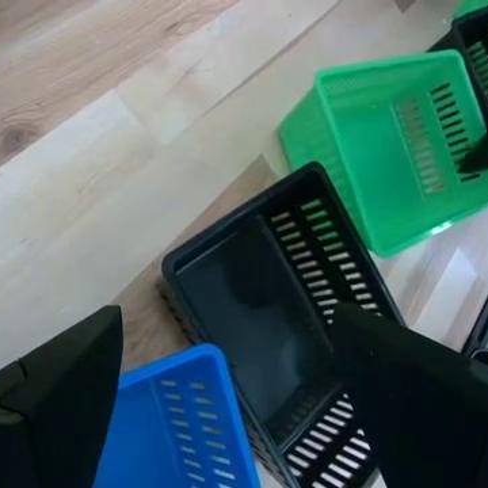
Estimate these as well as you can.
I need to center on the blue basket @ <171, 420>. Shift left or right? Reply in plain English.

To line up with the blue basket @ <171, 420>, the gripper must shift left.

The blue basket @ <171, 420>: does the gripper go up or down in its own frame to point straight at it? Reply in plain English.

For pointing at the blue basket @ <171, 420>, the required vertical shift in the gripper frame is down.

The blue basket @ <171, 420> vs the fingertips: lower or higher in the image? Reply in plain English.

The blue basket @ <171, 420> is lower in the image.

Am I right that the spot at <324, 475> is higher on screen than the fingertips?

No.

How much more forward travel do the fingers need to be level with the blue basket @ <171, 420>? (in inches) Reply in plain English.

For the fingertips to be even with the blue basket @ <171, 420>, the arm must advance 3 inches.

